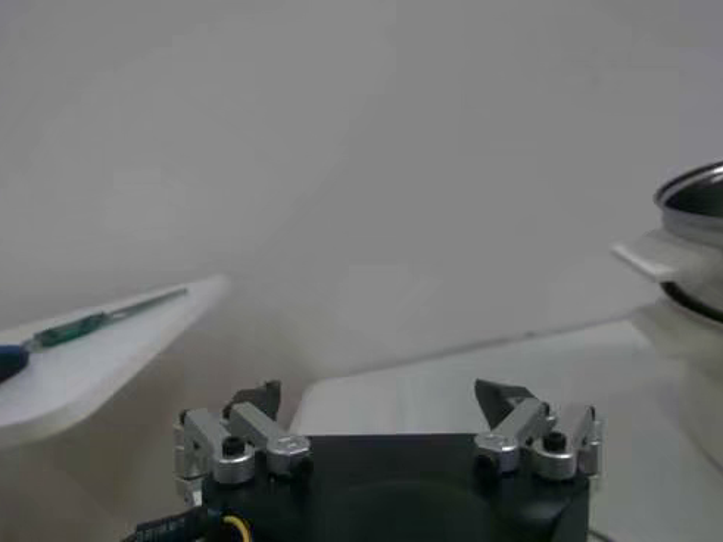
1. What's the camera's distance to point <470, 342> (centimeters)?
71.0
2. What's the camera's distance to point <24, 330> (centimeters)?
65.8
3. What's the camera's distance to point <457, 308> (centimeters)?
69.7
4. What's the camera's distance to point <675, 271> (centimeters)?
32.5
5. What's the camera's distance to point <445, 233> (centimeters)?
66.7
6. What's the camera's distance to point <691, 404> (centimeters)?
41.1
